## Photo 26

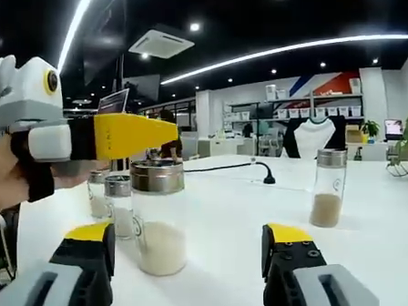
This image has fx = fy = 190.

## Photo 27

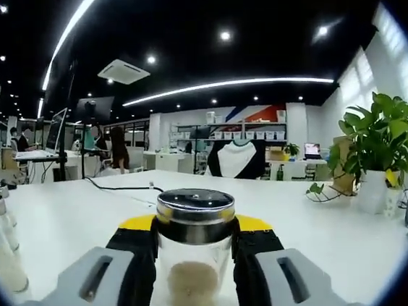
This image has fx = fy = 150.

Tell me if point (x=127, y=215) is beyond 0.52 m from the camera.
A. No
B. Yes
A. No
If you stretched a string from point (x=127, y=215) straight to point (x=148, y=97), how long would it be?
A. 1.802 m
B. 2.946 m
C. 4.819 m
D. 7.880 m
C. 4.819 m
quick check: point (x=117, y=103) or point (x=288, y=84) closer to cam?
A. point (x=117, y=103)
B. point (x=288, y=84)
B. point (x=288, y=84)
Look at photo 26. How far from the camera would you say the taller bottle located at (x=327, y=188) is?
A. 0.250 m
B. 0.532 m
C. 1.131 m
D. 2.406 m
A. 0.250 m
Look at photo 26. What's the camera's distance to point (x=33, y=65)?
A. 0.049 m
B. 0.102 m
B. 0.102 m
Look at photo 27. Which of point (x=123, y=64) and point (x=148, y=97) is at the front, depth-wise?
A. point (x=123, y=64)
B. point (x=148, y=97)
A. point (x=123, y=64)
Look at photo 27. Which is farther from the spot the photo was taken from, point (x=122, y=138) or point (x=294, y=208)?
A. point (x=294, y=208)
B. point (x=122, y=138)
B. point (x=122, y=138)
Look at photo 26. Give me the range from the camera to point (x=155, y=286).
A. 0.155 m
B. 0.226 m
A. 0.155 m
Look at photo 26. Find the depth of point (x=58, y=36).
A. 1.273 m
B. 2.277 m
B. 2.277 m
